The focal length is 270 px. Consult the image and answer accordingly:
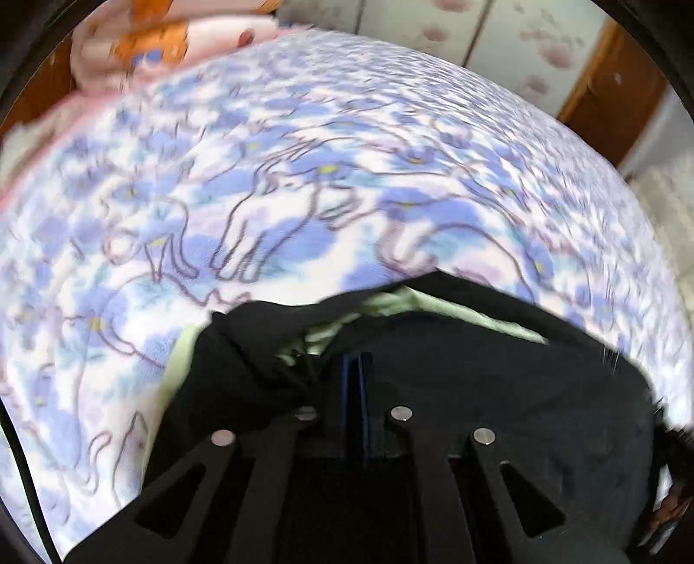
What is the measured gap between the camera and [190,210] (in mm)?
180

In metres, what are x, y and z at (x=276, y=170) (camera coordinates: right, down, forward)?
(-0.059, -0.106, 0.209)

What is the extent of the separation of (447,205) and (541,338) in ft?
0.44

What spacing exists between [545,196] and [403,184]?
22.5 cm

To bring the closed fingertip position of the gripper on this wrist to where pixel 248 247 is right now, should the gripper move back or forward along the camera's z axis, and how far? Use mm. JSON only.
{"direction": "forward", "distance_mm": 39}

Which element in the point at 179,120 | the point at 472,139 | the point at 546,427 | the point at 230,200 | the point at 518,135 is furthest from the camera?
the point at 518,135

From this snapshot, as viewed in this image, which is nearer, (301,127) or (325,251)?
(325,251)

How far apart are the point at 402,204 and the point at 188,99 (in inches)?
14.41

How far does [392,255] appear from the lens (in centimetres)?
17.8

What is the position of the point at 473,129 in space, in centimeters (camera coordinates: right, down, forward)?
(19.6, -25.0, 31.9)

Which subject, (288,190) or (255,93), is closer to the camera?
(288,190)

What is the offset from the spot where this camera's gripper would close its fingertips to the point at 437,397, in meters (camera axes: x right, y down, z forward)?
(0.051, 0.024, 0.005)

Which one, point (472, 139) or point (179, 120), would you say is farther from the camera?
point (472, 139)

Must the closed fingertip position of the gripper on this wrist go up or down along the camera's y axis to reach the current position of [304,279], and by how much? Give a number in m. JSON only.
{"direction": "up", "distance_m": 0.043}

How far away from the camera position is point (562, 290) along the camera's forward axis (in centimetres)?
19.2

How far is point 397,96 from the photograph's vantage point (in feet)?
1.12

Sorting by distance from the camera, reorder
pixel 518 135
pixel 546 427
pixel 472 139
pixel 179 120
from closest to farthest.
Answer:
pixel 546 427, pixel 179 120, pixel 472 139, pixel 518 135

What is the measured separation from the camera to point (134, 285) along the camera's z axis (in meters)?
0.15

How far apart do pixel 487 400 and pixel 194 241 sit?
223mm

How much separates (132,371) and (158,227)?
0.11 metres

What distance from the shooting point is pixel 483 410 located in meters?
0.14

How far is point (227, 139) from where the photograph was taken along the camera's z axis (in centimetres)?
22.9

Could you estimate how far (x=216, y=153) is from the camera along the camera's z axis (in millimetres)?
217

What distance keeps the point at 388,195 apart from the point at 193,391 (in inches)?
7.74

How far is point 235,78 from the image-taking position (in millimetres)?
314

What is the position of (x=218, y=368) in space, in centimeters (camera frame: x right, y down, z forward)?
(-6.7, 4.0, 12.6)

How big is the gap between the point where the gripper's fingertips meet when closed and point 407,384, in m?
0.04
